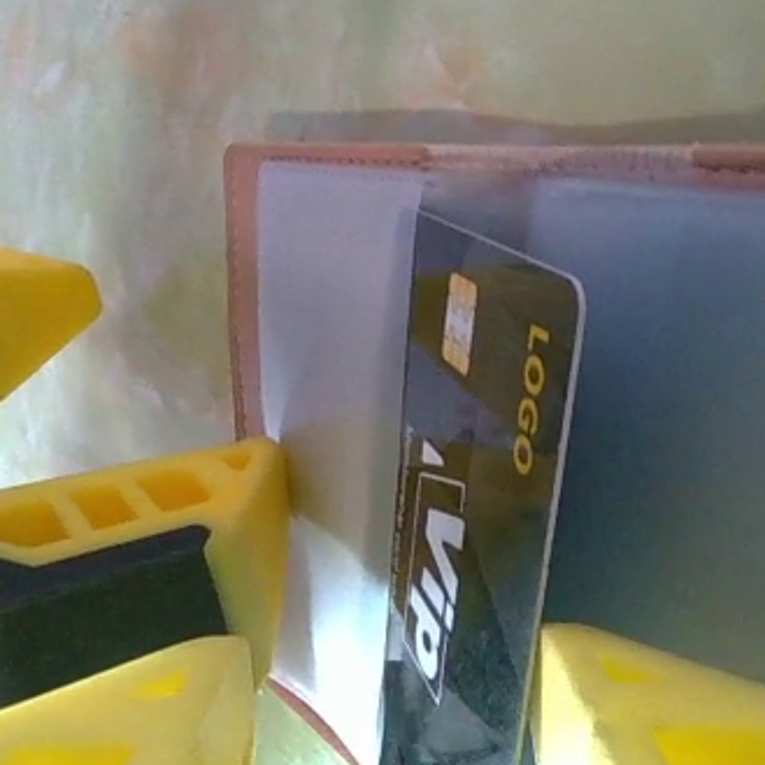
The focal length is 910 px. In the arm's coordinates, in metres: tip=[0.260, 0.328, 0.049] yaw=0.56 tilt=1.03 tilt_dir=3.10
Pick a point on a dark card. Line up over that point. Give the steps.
Dark card: at (480, 549)
Going straight down, the gripper lands at: (524, 638)
Offset right in the image ≈ -0.007 m
Offset up in the image ≈ 0.009 m
Image right, in the arm's axes = (cos(yaw), sin(yaw)) = (cos(0.56), sin(0.56)) = (0.847, 0.531)
Image up, in the arm's axes = (-sin(yaw), cos(yaw)) = (-0.531, 0.847)
Move = offset right × image right + offset up × image up = -0.007 × (0.847, 0.531) + 0.009 × (-0.531, 0.847) = (-0.011, 0.004) m
Target = tip + move = (0.260, 0.328) + (-0.011, 0.004) = (0.249, 0.332) m
Length of the move = √((-0.011)² + 0.004²) = 0.012 m
Lined up before the move (within 0.02 m)? 0.012 < 0.02, so yes
